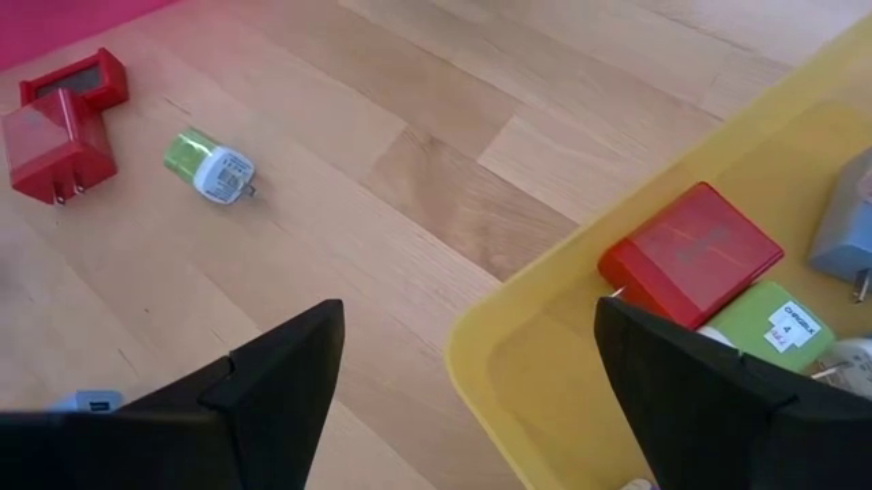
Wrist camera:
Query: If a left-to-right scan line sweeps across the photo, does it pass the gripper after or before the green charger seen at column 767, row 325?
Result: before
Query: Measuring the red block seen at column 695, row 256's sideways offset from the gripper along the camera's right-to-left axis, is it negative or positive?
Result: negative
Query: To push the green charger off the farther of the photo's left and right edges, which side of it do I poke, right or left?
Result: right
